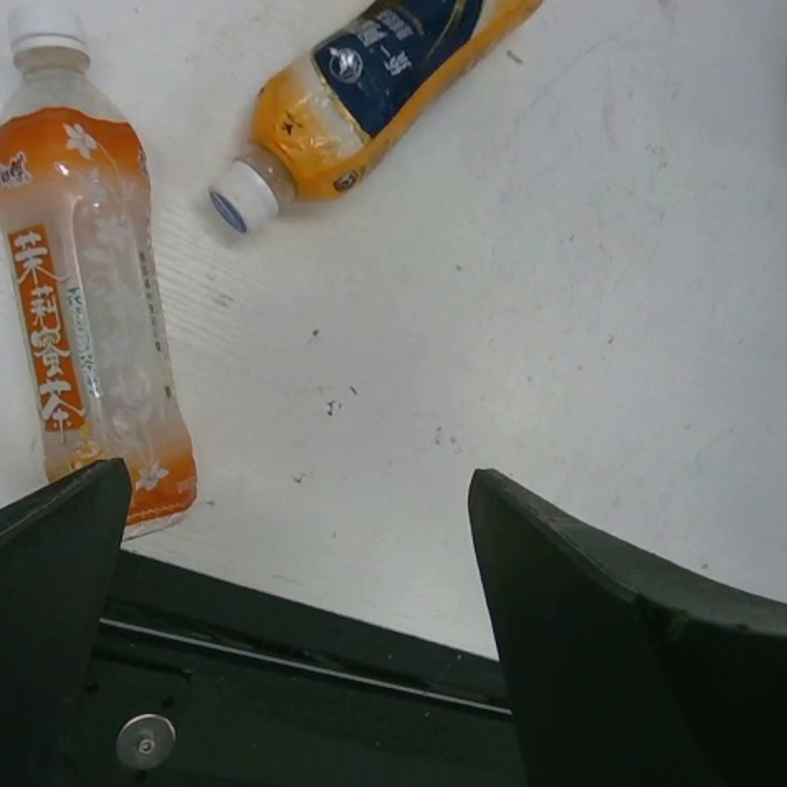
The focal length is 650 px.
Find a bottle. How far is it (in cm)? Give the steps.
Position in the image: (68, 172)
Endpoints: (14, 284), (153, 260)
Span in pixels = √((153 - 14)² + (284 - 260)²) = 141 px
Actual span ≈ 5.6 cm
Distance from the camera = focal length · actual span / span in pixels = 650 · 5.6 / 141 = 25.8 cm
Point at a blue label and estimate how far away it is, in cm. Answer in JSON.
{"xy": [395, 45], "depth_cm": 29.9}
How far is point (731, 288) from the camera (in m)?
0.46
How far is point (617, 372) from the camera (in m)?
0.43
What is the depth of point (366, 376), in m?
0.37
